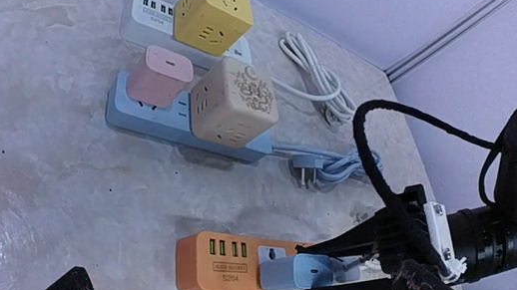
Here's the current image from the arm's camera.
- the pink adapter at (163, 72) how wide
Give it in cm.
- Roughly 4.2 cm.
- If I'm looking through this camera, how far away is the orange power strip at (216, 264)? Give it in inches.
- About 9.9 in from the camera.
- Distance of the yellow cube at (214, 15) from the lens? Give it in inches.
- Its depth is about 13.0 in.
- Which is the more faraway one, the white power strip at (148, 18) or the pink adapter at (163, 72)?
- I think the white power strip.
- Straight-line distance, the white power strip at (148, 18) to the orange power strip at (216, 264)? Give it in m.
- ~0.245 m
